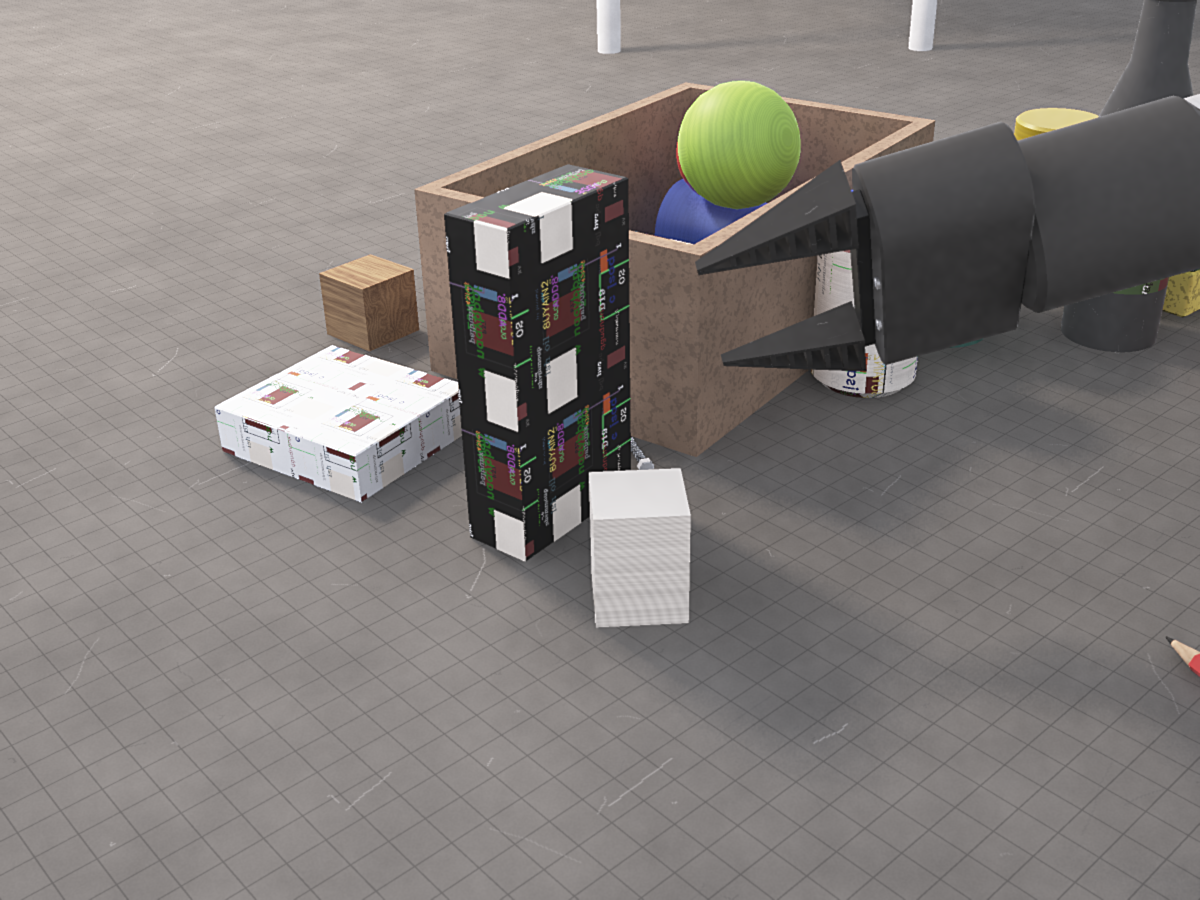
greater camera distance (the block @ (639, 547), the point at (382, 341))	point at (382, 341)
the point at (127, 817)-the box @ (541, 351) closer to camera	point at (127, 817)
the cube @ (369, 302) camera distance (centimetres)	85
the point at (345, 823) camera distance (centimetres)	50
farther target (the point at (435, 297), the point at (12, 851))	point at (435, 297)
